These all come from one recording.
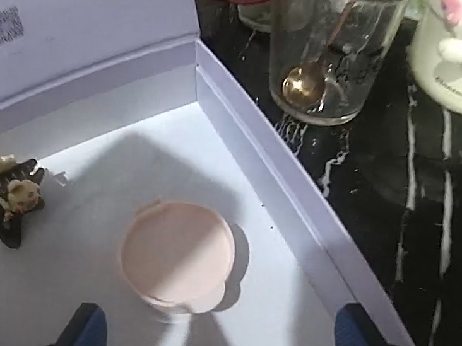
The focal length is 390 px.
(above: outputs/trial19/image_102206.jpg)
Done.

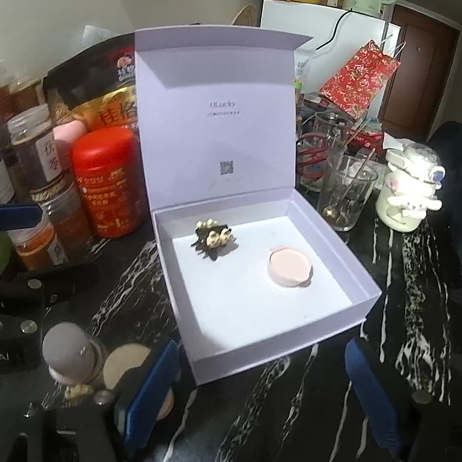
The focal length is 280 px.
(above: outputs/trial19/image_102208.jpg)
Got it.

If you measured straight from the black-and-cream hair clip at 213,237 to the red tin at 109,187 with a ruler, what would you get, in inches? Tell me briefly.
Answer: roughly 6.4 inches
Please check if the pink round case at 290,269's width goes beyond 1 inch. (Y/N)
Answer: Y.
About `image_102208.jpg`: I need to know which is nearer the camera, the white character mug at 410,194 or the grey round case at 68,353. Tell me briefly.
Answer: The grey round case is nearer.
